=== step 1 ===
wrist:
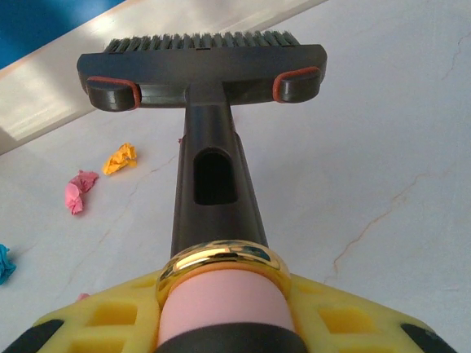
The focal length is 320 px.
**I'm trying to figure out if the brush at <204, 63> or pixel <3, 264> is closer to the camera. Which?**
the brush at <204, 63>

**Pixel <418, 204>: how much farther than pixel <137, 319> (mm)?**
~193 mm

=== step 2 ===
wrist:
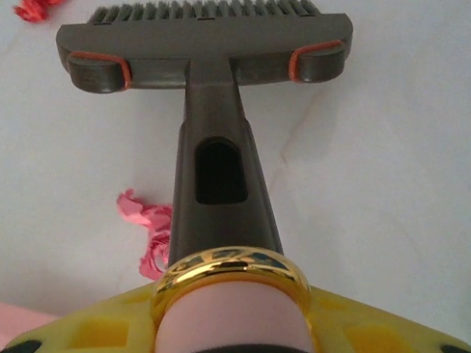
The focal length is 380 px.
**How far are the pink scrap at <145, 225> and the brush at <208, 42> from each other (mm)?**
~141 mm

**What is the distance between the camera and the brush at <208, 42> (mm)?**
~160 mm

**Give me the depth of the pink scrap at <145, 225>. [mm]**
~256 mm

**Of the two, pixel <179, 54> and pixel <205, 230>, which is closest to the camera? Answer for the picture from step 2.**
pixel <205, 230>

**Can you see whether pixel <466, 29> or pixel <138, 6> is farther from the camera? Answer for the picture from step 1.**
pixel <138, 6>

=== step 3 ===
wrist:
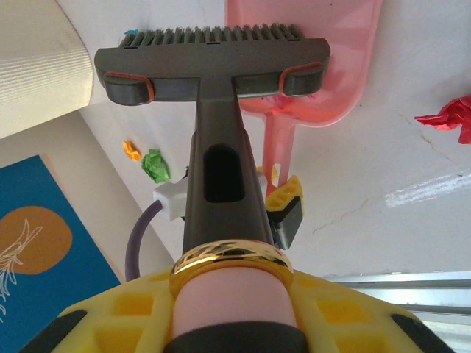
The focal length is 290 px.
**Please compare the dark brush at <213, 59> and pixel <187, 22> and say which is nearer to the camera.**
the dark brush at <213, 59>

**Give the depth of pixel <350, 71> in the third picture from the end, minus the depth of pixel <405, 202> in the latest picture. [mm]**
129 mm

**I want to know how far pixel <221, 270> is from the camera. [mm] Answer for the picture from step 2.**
~61 mm

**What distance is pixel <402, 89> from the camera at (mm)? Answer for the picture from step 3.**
~217 mm

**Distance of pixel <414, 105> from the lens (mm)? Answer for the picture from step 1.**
~318 mm

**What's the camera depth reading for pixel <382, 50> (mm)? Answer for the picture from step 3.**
~214 mm

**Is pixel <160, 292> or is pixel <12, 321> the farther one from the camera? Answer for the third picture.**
pixel <12, 321>

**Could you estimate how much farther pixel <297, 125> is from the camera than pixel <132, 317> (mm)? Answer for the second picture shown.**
~181 mm

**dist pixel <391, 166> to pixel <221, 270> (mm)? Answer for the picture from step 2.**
~205 mm

